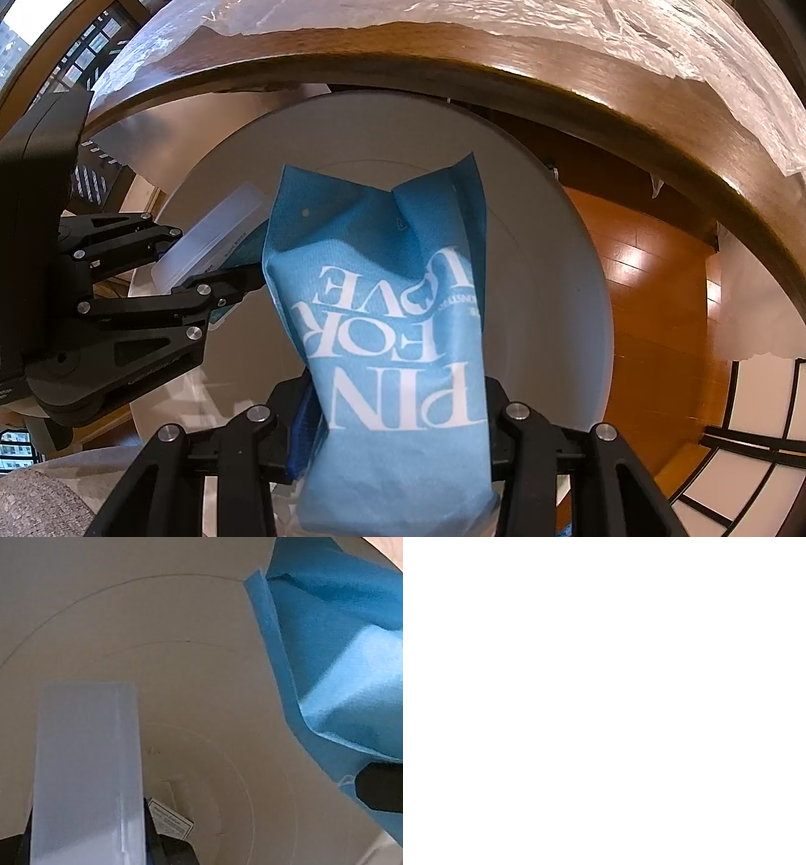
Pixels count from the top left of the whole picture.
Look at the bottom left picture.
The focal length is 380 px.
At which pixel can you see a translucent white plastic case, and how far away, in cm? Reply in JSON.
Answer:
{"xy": [87, 811], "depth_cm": 7.4}

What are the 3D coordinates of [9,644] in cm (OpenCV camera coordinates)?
(-5.9, -1.9, 10.6)

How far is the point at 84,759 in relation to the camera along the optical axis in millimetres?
80

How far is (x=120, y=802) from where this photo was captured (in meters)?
0.077

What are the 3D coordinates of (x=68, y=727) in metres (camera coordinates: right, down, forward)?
(-0.031, 0.006, 0.083)

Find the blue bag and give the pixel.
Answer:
(399, 691)

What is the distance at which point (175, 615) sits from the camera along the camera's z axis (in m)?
0.137

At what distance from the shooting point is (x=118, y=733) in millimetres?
87

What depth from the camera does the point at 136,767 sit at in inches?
3.25

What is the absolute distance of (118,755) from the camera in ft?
0.274

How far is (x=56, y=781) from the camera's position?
76mm

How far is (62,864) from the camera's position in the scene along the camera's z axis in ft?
0.219
